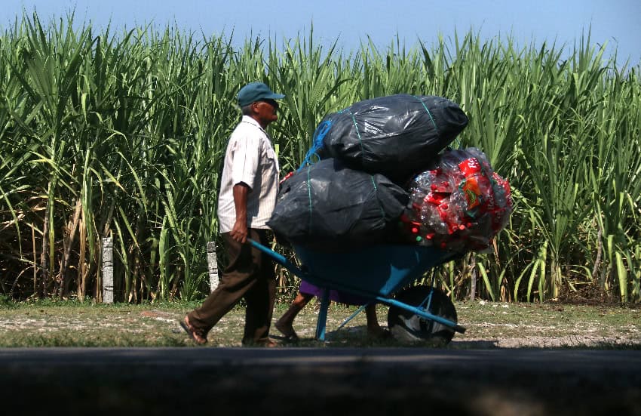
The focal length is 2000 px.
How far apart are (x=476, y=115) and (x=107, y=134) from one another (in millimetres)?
3745

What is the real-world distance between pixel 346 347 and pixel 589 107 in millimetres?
11624

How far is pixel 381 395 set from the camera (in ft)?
15.8

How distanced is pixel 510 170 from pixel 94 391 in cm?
1685

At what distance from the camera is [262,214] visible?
12.3 metres

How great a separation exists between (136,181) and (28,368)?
13.7 meters

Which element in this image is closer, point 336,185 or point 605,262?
point 336,185

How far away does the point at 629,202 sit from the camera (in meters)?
20.5

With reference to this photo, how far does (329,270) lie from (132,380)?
7.27 m

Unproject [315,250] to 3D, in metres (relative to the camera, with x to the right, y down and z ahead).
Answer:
(-0.03, 0.25, 11.97)

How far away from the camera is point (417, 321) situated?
12.5 metres

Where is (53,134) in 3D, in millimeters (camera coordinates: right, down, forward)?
(-2492, -684, 18719)

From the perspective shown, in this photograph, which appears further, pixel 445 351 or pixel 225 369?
pixel 445 351

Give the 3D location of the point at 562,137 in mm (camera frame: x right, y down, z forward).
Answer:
(2596, -751, 21437)

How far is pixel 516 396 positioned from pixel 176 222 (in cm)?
1429

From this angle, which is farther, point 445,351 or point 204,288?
point 204,288

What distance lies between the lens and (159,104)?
1948 cm

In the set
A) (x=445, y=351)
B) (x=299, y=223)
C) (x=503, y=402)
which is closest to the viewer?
(x=503, y=402)

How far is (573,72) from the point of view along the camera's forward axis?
73.1 feet

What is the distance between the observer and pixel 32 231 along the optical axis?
19156mm

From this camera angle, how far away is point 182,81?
66.1ft

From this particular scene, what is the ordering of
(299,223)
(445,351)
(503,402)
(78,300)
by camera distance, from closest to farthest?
(503,402) < (445,351) < (299,223) < (78,300)

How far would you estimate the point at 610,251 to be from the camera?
19.8 m
